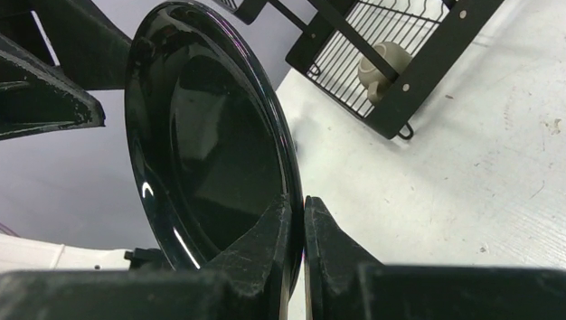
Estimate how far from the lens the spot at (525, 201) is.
32.6 cm
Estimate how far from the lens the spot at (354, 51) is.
60.8 cm
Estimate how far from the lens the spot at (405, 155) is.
45.3 cm
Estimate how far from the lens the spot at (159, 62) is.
20.2 cm
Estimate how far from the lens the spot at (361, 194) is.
48.1 cm
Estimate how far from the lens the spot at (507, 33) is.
41.5 cm
